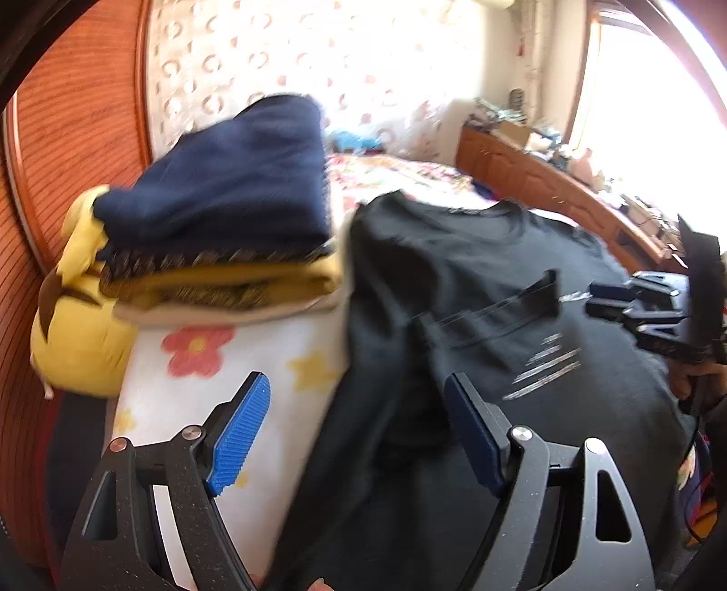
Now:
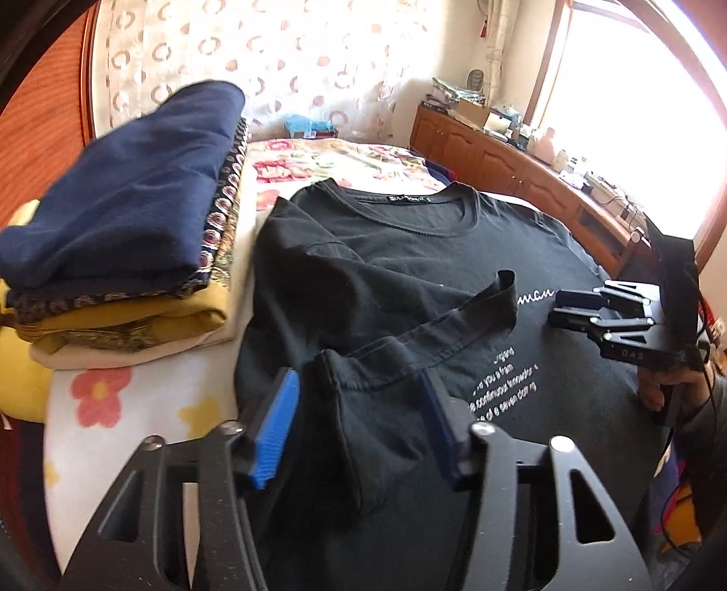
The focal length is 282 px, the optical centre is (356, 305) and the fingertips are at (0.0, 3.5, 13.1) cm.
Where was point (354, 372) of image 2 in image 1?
[441, 335]
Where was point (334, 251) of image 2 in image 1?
[417, 245]
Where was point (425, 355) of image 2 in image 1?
[492, 327]
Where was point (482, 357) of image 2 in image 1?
[534, 336]
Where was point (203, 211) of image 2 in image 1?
[322, 197]
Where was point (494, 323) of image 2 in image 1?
[544, 310]
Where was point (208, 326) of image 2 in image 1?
[319, 293]
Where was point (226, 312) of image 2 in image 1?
[336, 282]
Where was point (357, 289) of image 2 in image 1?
[437, 274]
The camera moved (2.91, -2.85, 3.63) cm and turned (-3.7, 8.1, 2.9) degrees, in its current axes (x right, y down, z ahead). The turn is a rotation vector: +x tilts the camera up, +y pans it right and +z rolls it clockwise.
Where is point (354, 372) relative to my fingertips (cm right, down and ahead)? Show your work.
Same point in image 1: (441, 335)
Lens distortion: small
Without the rotation = (441, 335) rotated by (3.7, -8.1, -2.9) degrees = (400, 313)
Shift in y = 313 − 372 = -59 px
Pixels from centre = 313 − 305 = 8 px
Depth = (focal length × move down − pixels from centre × move ahead) ÷ shift = (282 × (-2.85) − 8 × 3.63) ÷ (-59) = (-803.7 − 29.04) ÷ (-59) = -832.74 ÷ (-59) = 14.1 cm
Right of the camera = (x − centre x) × depth ÷ focal length = (354 − 356) × 14.1 ÷ 282 = -0.1 cm
Down from the camera = (y − centre y) × depth ÷ focal length = (372 − 305) × 14.1 ÷ 282 = 3.3 cm
Offset = (right, down, depth) − fingertips = (-0.1, 3.3, 14.1) − (0.0, 3.5, 13.1) = (-0.1, -0.2, 1.0) cm
Would the fingertips close on that exact spot? maybe
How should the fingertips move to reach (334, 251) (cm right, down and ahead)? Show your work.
Same point in image 1: (417, 245)
Lens distortion: too large to triangulate
Estimated depth ≈ 18.3 cm
Right of the camera = (x − centre x) × depth ÷ focal length = (334 − 356) × 18.3 ÷ 282 = -1.4 cm
Down from the camera = (y − centre y) × depth ÷ focal length = (251 − 305) × 18.3 ÷ 282 = -3.5 cm
Offset = (right, down, depth) − fingertips = (-1.4, -3.5, 18.3) − (0.0, 3.5, 13.1) = (-1.4, -7.0, 5.2) cm
Would the fingertips close on that exact spot? no
